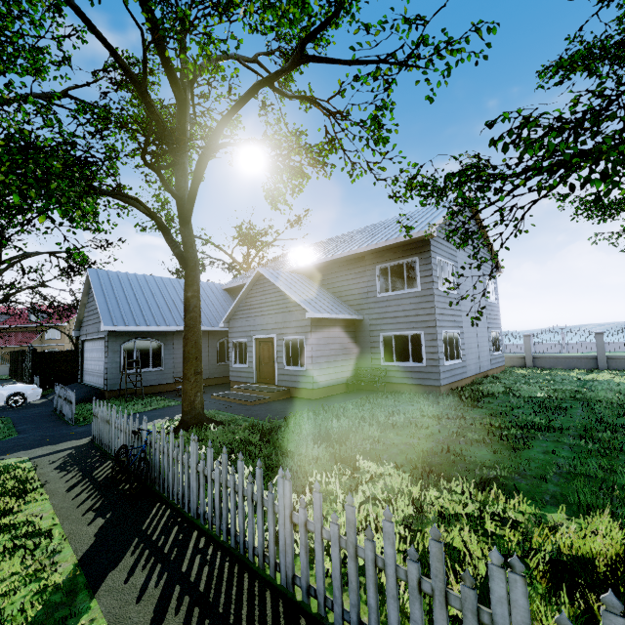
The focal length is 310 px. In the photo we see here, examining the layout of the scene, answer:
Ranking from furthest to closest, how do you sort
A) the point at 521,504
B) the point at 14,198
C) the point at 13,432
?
the point at 13,432 → the point at 14,198 → the point at 521,504

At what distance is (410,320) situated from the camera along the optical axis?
41.9 feet

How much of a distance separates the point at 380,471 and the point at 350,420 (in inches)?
103

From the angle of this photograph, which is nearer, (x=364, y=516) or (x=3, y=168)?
(x=364, y=516)

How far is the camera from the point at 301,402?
11.9 m

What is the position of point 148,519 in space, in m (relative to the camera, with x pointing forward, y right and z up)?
(4.48, -2.35, -2.96)

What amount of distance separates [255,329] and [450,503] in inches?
462

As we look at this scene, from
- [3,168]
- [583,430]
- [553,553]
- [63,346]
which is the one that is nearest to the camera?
[553,553]

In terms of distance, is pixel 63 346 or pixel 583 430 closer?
pixel 583 430

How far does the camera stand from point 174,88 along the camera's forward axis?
886cm

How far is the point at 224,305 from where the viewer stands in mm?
20234

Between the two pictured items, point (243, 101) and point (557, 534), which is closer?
point (557, 534)

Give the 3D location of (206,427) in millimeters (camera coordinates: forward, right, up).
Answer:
(8805, -2985, -3233)

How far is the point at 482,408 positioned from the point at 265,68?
14592 mm

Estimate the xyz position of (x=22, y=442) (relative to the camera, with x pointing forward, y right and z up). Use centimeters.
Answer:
(851, -788, -355)

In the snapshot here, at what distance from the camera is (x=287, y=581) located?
3123 millimetres

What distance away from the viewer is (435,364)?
12000 mm

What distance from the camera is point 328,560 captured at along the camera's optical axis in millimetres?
3207

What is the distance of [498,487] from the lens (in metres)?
4.71

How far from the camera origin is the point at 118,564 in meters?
3.55

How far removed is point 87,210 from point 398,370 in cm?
1148

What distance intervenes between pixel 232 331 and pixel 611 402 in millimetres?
14982

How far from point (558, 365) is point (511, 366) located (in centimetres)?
241
